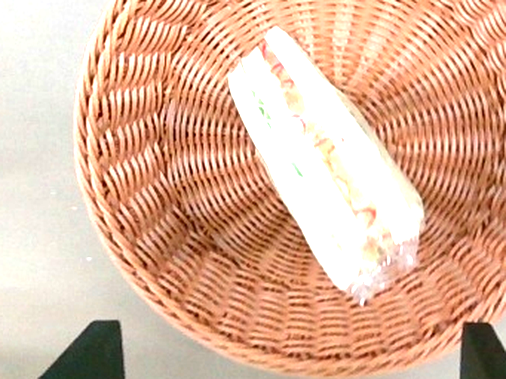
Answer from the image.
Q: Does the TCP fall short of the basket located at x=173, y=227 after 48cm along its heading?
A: no
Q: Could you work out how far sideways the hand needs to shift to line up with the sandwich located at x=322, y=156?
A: right: 0.5cm
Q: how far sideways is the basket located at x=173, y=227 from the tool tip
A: left: 9.5cm
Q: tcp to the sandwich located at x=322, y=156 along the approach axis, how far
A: 12.8cm
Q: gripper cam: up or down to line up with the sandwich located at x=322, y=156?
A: up
